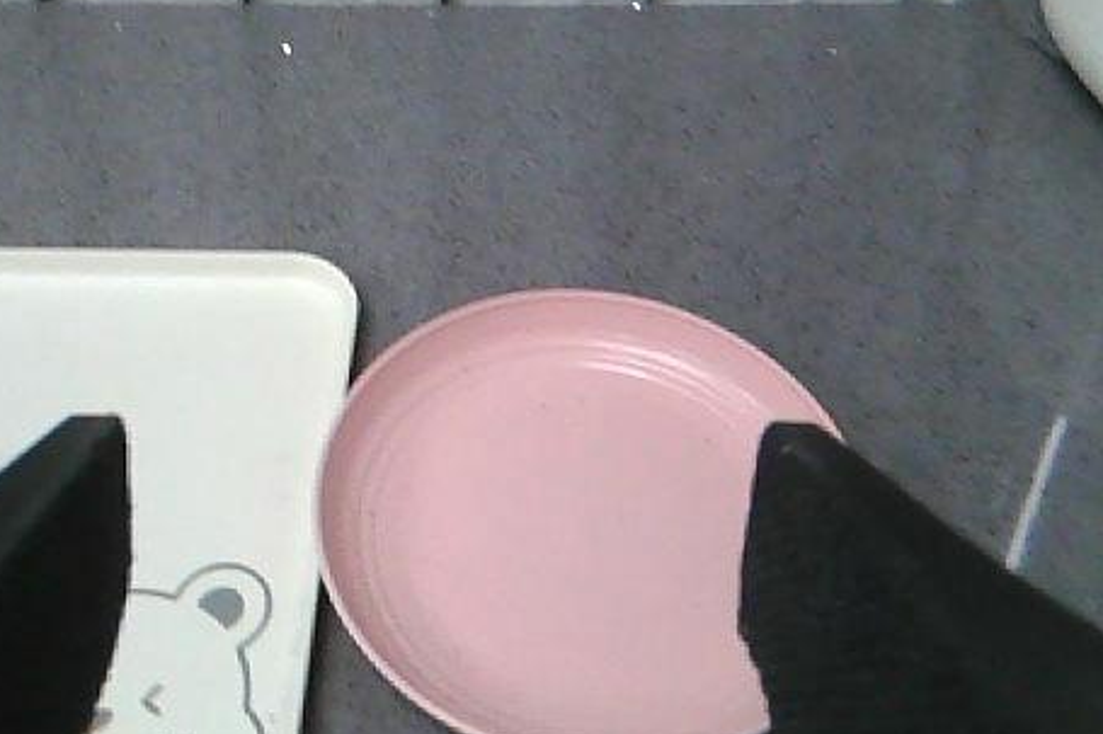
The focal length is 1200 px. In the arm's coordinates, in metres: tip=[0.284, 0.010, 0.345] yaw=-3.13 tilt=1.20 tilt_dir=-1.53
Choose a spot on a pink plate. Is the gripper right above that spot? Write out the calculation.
Pink plate: at (536, 473)
Spot straight below the gripper: below the image
Error right in the image ≈ 0.026 m
Error up in the image ≈ 0.206 m
Image right, in the arm's axes = (cos(yaw), sin(yaw)) = (cos(-3.13), sin(-3.13)) = (-1.000, -0.012)
Image up, in the arm's axes = (-sin(yaw), cos(yaw)) = (0.012, -1.000)
Move = error right * image right + error up * image up = 0.026 * (-1.000, -0.012) + 0.206 * (0.012, -1.000) = (-0.024, -0.206) m
Target = tip + move = (0.284, 0.010) + (-0.024, -0.206) = (0.260, -0.196) m
Distance to move = sqrt((-0.024)^2 + (-0.206)^2) = 0.207 m
Lined up (within 0.02 m)? 0.207 >= 0.02, so no
